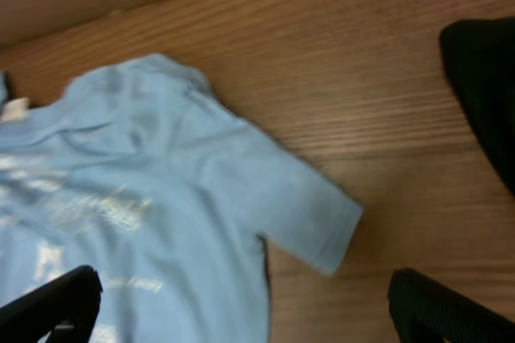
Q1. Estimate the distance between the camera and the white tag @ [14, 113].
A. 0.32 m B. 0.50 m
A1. A. 0.32 m

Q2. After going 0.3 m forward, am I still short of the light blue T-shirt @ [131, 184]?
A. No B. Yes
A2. A. No

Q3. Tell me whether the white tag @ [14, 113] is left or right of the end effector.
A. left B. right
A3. A. left

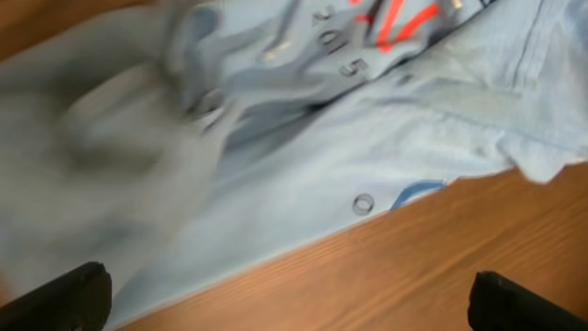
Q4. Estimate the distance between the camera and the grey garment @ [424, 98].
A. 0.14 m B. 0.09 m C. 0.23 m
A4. C. 0.23 m

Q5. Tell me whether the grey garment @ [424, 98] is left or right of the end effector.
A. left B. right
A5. B. right

